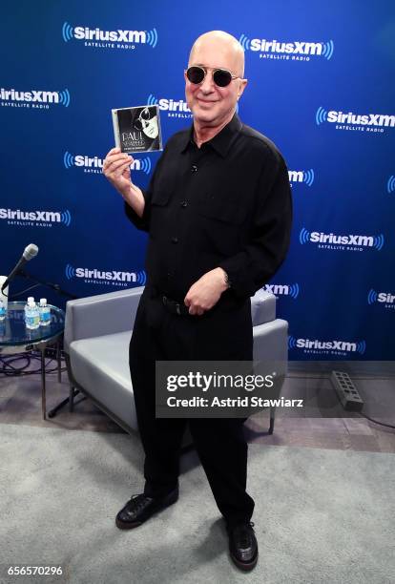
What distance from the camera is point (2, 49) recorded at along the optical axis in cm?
267

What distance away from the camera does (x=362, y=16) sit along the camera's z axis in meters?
2.49

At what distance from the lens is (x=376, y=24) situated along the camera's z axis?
2498mm

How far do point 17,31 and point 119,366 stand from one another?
1919 mm

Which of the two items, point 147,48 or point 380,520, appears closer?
point 380,520

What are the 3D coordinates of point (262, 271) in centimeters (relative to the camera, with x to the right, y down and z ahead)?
(19, -6, 144)

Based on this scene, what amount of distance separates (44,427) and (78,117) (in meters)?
1.71

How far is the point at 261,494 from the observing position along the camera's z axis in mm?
2049

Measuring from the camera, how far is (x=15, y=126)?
280cm

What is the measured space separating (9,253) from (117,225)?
2.44 ft

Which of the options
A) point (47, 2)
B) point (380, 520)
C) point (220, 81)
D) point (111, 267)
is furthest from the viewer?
point (111, 267)

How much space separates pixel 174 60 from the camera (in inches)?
103

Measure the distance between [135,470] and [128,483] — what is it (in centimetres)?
8

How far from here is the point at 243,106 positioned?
2.66 metres

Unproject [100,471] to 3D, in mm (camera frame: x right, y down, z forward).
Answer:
(-428, 795, 2133)

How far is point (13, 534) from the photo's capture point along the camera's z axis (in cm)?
178

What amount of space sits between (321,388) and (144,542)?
5.20 feet

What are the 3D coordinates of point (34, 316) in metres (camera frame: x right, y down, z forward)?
(-0.82, 0.12, 2.42)

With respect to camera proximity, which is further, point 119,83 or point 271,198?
point 119,83

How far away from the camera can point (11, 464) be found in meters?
2.14

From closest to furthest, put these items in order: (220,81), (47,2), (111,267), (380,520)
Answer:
(220,81), (380,520), (47,2), (111,267)

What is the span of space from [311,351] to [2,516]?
6.70 ft

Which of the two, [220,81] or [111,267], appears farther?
[111,267]
